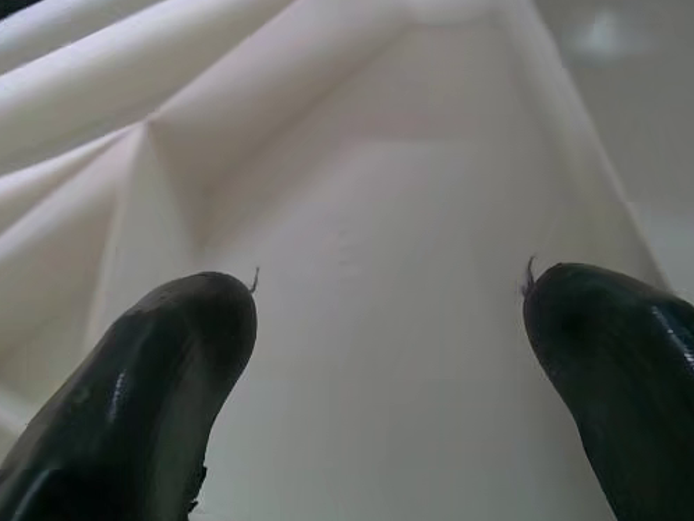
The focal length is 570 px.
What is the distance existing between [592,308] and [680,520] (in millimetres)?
28

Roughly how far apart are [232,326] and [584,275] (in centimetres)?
5.6

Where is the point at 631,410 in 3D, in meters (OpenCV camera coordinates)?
(0.035, 0.019, 0.070)

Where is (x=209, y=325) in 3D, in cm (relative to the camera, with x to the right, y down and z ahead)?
(-2.0, 1.0, 8.4)

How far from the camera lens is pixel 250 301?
10.0cm

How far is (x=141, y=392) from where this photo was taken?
0.06 m

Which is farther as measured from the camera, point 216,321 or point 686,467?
point 216,321

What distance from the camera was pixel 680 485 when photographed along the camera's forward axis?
62 millimetres

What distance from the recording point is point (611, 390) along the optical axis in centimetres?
7.4

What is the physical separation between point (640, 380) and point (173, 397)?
56mm

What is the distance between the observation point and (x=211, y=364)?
8.4 cm

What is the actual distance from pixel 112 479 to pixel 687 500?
0.06 m

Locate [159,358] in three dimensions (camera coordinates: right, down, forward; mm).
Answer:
(-22, 12, 67)

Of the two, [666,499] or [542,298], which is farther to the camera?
[542,298]

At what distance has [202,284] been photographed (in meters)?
0.09

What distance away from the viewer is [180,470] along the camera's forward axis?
7.0 cm

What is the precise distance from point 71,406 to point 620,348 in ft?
0.21

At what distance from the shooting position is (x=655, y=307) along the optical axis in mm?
71

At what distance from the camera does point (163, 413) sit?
6.5cm

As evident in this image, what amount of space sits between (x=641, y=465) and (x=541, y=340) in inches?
1.17
